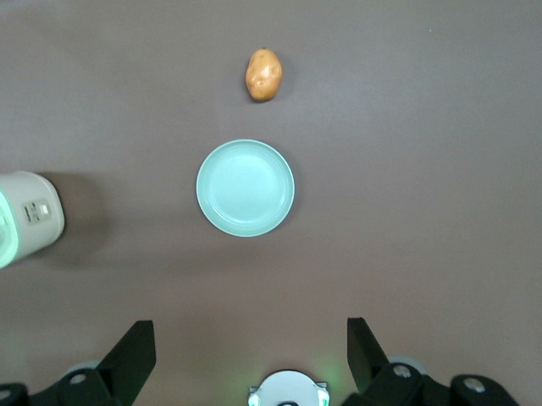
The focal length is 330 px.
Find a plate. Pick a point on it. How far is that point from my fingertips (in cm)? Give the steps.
Where the fingertips would meet: pixel (254, 315), depth ≈ 15.5 cm
Plate: pixel (246, 188), depth ≈ 67.4 cm
Ahead = object depth - fingertip depth = 67.4 - 15.5 = 51.9 cm
Right of the fingertips ≈ -5.0 cm
Down from the fingertips ≈ -8.5 cm
Distance = √(ahead² + right² + down²) = √(51.9² + (-5.0)² + (-8.5)²) = 52.8 cm
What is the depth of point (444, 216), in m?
0.692
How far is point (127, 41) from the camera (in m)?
0.632
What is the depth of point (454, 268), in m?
0.713
